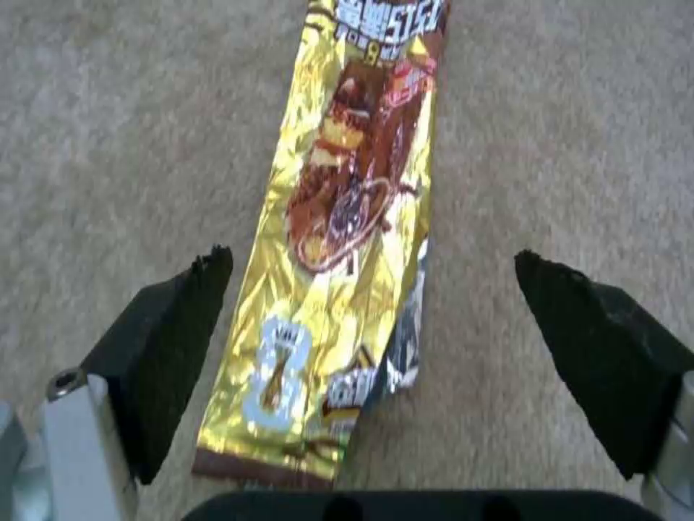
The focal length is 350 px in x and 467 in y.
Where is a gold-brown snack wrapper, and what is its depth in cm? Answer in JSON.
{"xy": [343, 229], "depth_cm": 15.0}
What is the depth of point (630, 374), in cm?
7.8
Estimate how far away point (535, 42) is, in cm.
20.2
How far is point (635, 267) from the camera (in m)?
0.175
